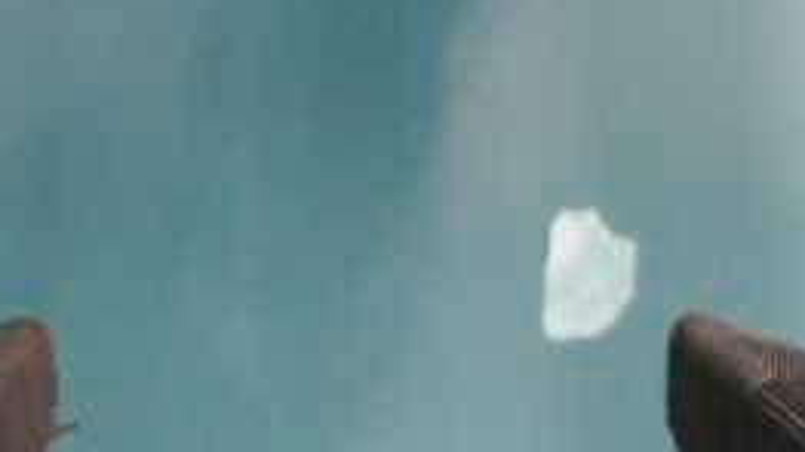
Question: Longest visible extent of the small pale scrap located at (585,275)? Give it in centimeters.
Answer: 1.9 cm

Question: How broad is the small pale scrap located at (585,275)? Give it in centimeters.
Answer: 1.3 cm

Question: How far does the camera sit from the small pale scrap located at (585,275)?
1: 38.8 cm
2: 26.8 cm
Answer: 2

